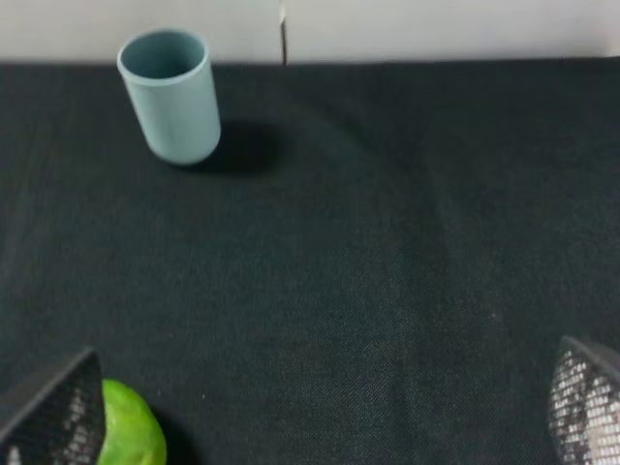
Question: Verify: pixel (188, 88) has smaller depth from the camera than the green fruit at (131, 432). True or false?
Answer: false

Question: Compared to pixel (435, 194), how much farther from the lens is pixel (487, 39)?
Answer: Just about 0.121 m.

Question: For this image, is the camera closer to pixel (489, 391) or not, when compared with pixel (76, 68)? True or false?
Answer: true

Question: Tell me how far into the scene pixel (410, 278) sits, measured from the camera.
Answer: About 0.463 m.

